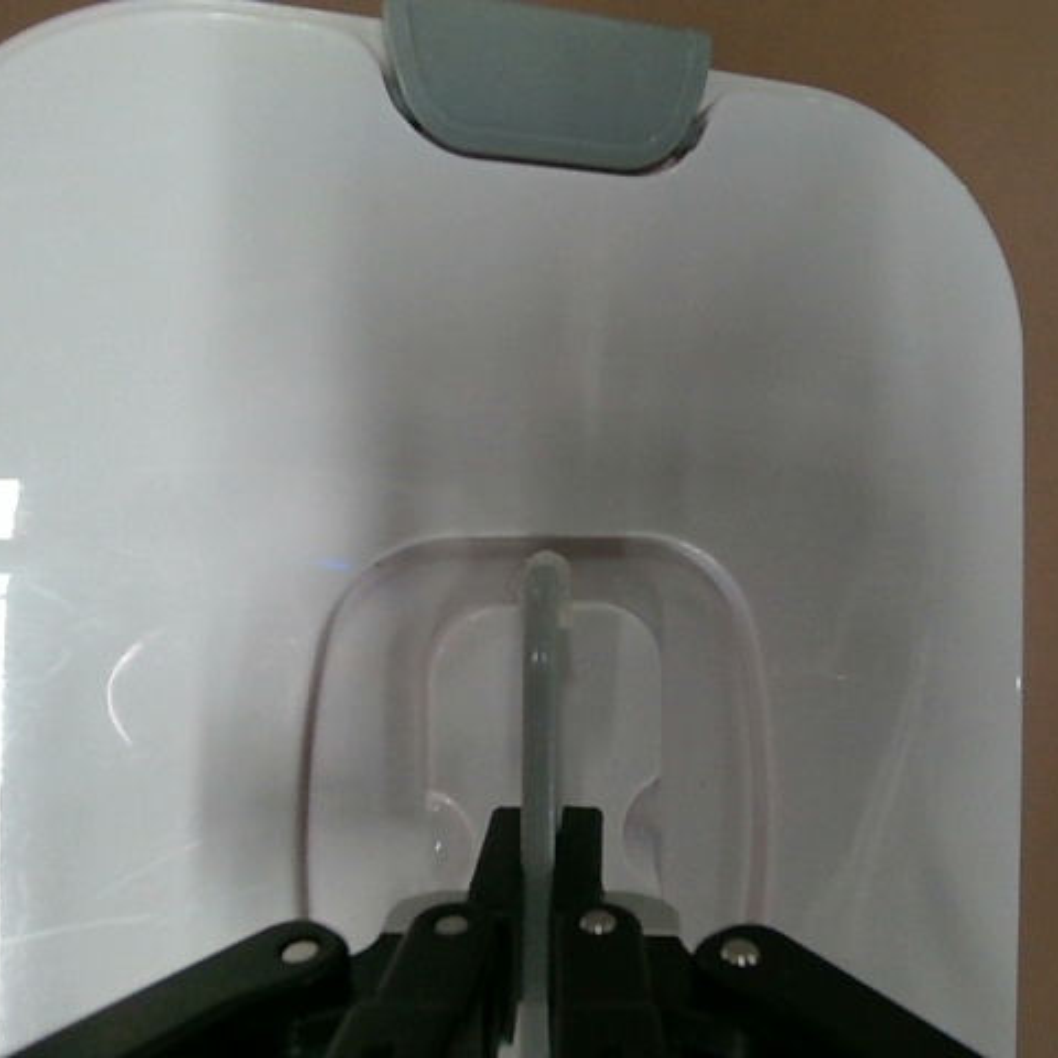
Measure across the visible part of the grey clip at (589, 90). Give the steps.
Physical span ≈ 6.5 cm
Endpoints: (387, 67), (703, 103)
Apparent span = √((703 − 387)² + (103 − 67)²) = 318 px
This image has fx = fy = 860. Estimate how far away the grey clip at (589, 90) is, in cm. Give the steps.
Distance from the camera = focal length × physical span ÷ apparent span = 860 × 6.5 ÷ 318 = 17.6 cm
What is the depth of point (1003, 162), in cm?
37.2
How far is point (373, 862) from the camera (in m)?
0.184
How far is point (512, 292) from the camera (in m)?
0.187
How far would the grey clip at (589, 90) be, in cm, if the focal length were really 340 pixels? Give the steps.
Distance from the camera = focal length × physical span ÷ apparent span = 340 × 6.5 ÷ 318 = 6.9 cm
